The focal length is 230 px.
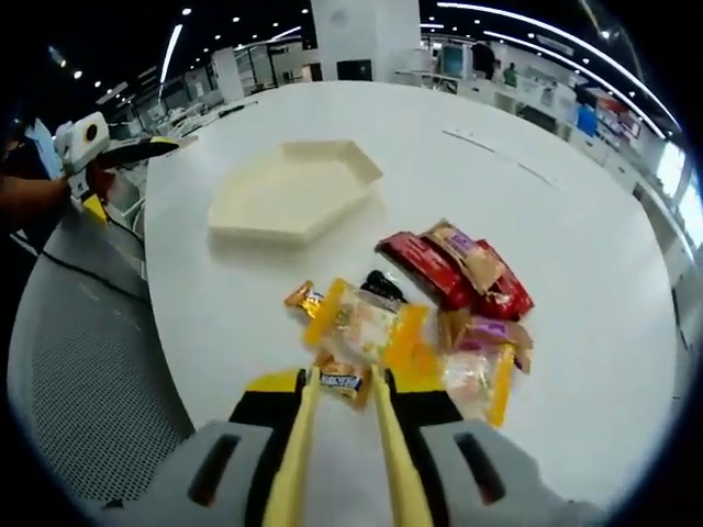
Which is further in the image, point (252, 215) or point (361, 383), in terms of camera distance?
point (252, 215)

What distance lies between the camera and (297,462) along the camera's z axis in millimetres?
46

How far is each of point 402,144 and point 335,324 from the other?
34.3 centimetres

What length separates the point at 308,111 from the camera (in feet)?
1.869

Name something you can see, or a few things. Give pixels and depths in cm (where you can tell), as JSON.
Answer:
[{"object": "small dark-labelled candy", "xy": [344, 381], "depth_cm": 13.6}, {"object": "grey mesh chair", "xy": [88, 373]}, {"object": "white table", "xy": [550, 165]}, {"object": "tray", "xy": [292, 191], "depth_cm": 27.5}]

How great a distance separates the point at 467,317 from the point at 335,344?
0.091m

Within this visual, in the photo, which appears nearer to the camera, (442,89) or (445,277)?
(445,277)

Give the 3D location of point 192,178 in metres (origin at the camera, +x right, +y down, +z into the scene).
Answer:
(-0.321, -0.190, 0.377)

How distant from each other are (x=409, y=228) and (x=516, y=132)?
0.599m

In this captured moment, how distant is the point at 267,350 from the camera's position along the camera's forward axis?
159mm

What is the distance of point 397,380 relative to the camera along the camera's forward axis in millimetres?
92

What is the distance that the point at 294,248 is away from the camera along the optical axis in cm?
21.9

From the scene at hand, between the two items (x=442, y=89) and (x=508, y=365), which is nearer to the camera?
(x=508, y=365)

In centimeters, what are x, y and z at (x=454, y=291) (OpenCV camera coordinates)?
(8.1, 1.7, 16.1)

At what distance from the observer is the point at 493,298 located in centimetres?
14.4

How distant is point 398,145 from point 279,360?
1.213 ft

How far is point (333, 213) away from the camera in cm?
21.4

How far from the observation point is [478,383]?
106 millimetres
